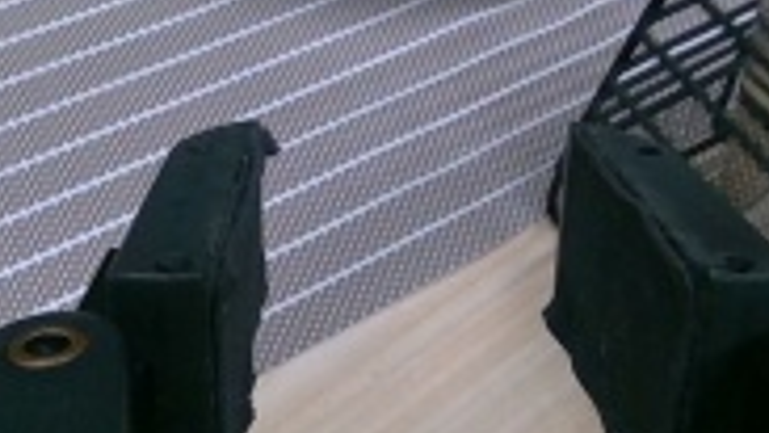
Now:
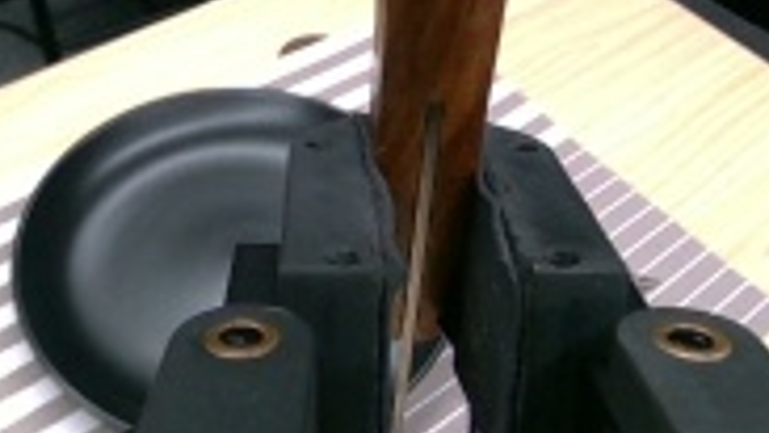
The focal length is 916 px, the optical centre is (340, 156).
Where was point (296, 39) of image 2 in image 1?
out of view
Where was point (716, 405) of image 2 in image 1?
on the gripper
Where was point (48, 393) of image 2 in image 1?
out of view
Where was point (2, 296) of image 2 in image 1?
out of view
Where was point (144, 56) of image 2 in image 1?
out of view
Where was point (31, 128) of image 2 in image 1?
out of view
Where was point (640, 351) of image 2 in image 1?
on the gripper
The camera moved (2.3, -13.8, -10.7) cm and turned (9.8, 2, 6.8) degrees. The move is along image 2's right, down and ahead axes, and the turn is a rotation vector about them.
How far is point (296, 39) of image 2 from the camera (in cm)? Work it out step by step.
Match in image 1: out of view, so can't triangulate
Depth ≈ 57.8 cm
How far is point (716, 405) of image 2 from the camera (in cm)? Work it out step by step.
Match in image 1: it moves with the camera, so can't triangulate
Depth ≈ 6.4 cm
